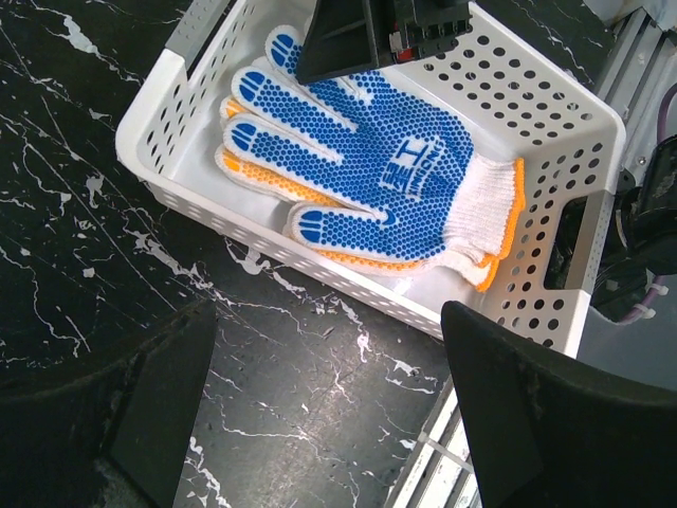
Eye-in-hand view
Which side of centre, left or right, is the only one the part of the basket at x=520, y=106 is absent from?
left
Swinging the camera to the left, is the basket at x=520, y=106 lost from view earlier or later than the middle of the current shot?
earlier
